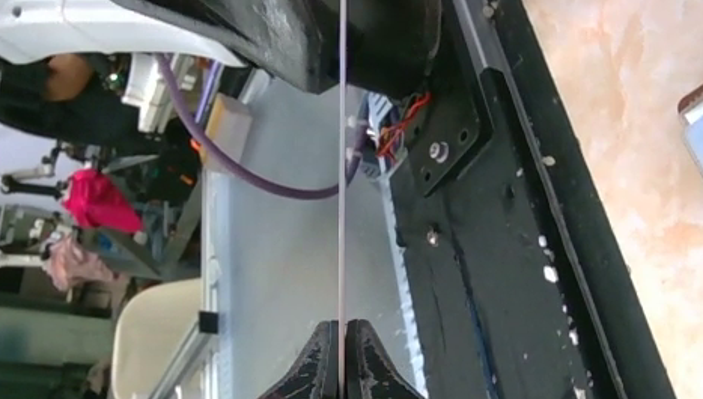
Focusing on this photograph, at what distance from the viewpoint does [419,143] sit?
44.0 centimetres

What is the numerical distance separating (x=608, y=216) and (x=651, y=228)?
0.025 meters

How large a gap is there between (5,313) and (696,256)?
5.634 meters

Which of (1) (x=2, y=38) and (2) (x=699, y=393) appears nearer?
(2) (x=699, y=393)

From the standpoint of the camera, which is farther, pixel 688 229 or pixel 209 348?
pixel 209 348

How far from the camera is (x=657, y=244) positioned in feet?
0.877

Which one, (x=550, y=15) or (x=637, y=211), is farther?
(x=550, y=15)

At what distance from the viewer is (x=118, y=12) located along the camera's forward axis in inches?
16.17

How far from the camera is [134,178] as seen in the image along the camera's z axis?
3.219 m

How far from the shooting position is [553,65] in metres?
0.349

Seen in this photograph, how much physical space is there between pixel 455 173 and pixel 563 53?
98mm

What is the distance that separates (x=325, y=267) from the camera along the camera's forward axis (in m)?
0.555

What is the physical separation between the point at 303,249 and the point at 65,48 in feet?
0.853

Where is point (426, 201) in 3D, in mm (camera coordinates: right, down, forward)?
(49, 1, 426)

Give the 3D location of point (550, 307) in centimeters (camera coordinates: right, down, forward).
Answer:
(9.7, 5.3, 31.3)

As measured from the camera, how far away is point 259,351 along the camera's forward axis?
0.659 m

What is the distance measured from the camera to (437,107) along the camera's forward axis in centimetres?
43.1

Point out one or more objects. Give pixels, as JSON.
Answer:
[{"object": "credit card", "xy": [342, 149]}]
